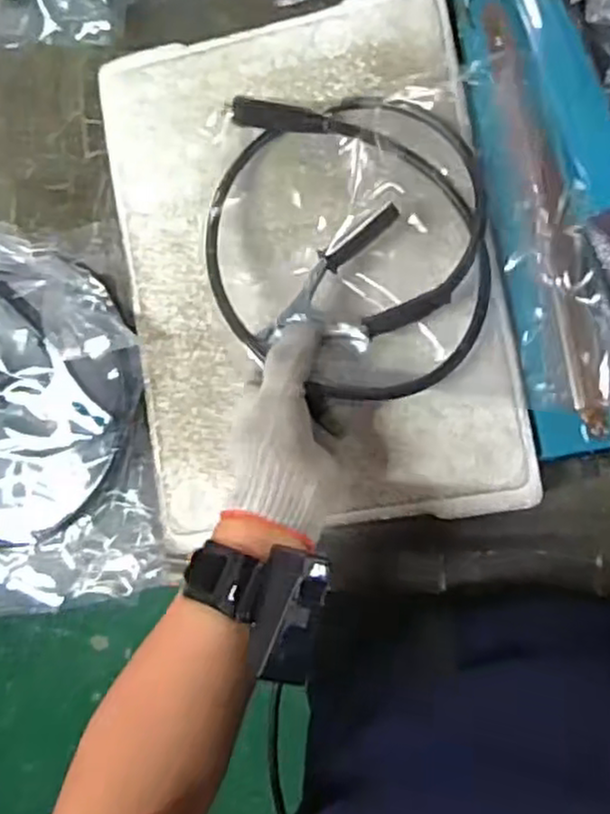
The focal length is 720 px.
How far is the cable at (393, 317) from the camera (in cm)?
51.7
